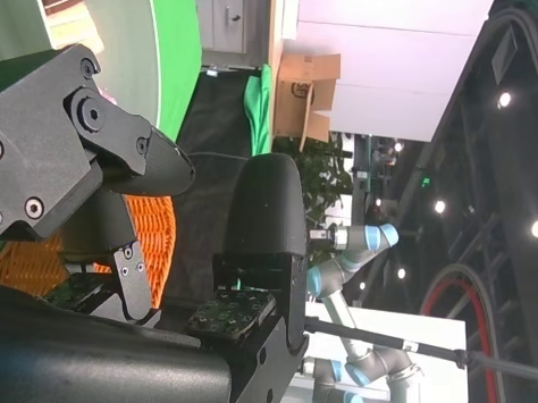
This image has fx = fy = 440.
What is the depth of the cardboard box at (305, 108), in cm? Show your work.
True span ≈ 54.2 cm
Opposite edges: (302, 149), (310, 56)
Span in pixels = √((310 − 302)² + (149 − 56)²) = 93 px
Distance = focal length × true span ÷ span in pixels = 440 × 54.2 ÷ 93 = 256.4 cm
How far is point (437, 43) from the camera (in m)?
2.469
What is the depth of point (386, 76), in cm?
270.2
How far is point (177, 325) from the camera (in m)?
0.948
